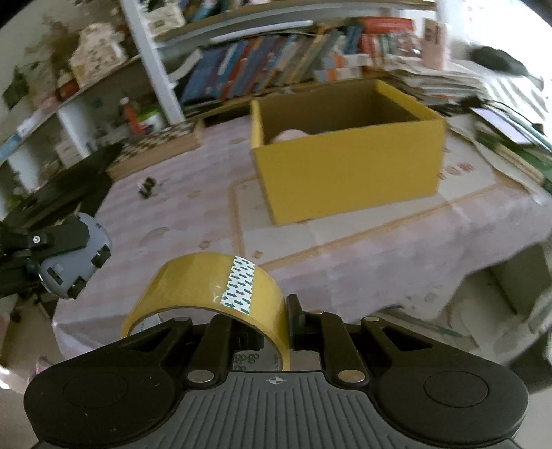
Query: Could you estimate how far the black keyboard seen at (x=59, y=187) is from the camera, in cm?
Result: That's 65.4 cm.
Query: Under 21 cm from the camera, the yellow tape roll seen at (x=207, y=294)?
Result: yep
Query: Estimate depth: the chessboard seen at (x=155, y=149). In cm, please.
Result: Depth: 58.5 cm.
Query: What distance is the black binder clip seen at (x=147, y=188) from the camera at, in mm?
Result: 484 mm from the camera.
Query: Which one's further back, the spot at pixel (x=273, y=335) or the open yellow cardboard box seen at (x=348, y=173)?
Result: The open yellow cardboard box seen at (x=348, y=173) lies farther out.
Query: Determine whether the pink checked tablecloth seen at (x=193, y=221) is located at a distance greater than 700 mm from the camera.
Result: nope
